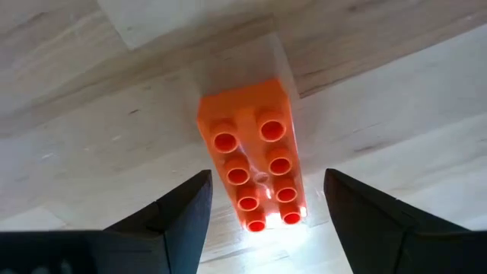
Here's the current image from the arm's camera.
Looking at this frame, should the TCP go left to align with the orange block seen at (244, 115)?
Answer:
Yes
